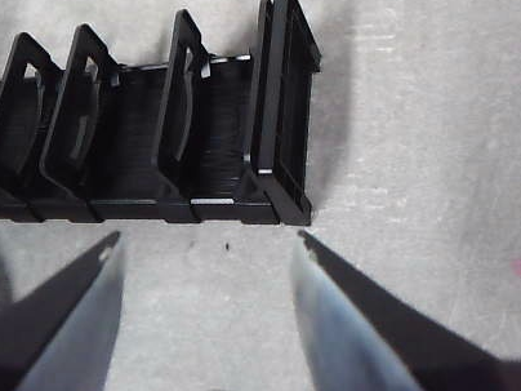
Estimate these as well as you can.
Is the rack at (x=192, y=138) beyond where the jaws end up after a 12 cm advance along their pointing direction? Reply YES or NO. YES
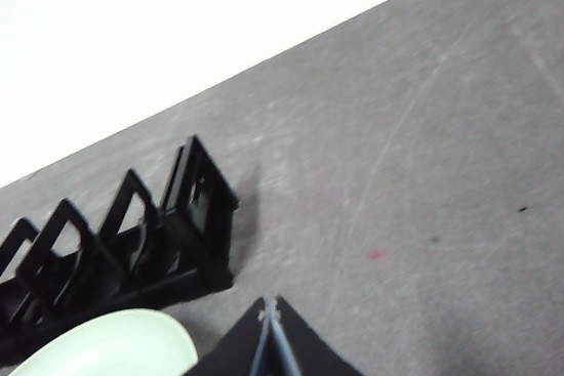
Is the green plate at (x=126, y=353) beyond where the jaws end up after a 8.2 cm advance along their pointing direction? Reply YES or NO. YES
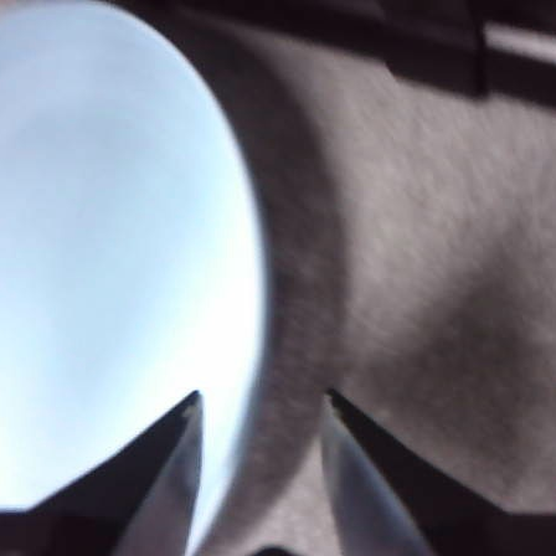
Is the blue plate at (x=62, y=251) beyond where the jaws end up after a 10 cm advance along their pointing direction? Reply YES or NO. NO
